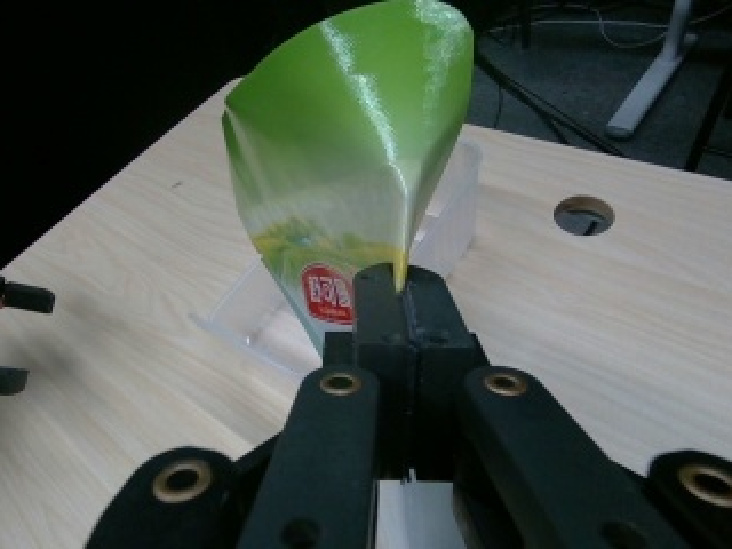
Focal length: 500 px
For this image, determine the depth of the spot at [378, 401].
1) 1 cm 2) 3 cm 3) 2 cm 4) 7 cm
4) 7 cm
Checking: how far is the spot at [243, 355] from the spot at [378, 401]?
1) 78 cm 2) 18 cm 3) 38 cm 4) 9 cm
3) 38 cm
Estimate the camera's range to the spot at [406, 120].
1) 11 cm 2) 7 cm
1) 11 cm
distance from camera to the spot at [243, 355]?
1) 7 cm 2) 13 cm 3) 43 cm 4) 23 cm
3) 43 cm
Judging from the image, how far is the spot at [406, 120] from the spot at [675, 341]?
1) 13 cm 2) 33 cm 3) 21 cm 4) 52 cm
2) 33 cm
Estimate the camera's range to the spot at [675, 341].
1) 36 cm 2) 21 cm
1) 36 cm
